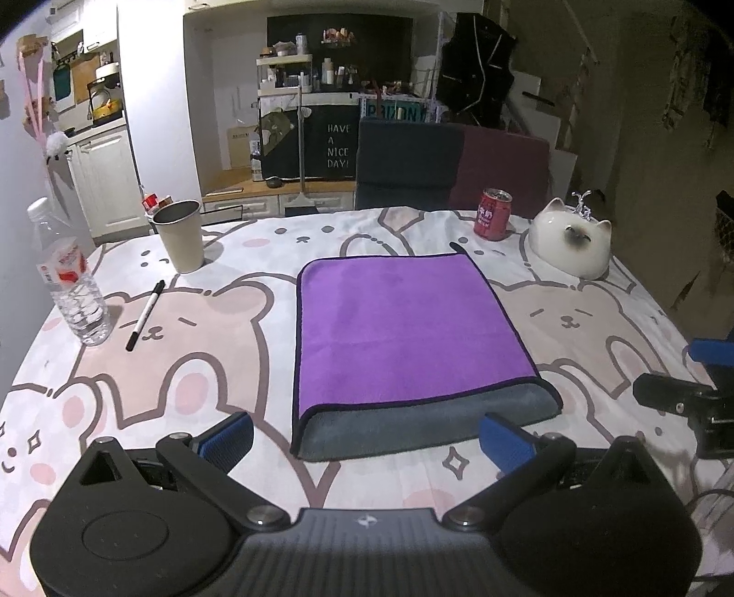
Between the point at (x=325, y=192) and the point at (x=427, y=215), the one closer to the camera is the point at (x=427, y=215).
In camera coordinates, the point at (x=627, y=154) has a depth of 197 cm.
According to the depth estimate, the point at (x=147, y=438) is 30 cm from the camera.
